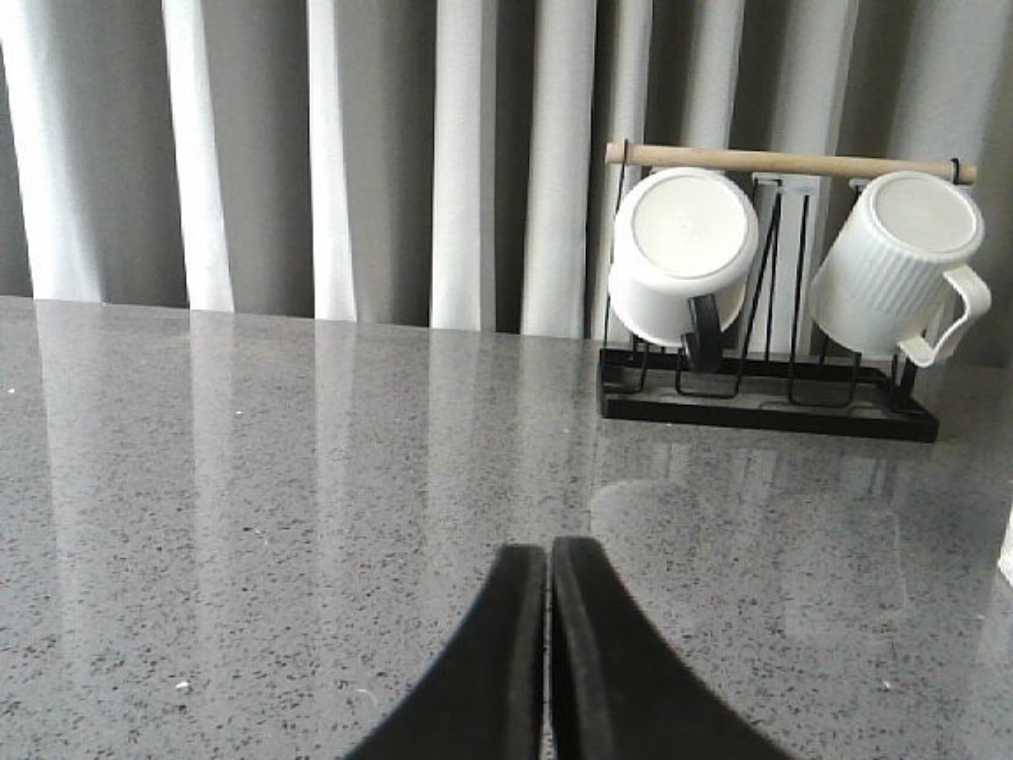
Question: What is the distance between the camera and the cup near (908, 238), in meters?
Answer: 0.515 m

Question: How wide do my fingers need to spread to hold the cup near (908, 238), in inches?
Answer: 3.9 in

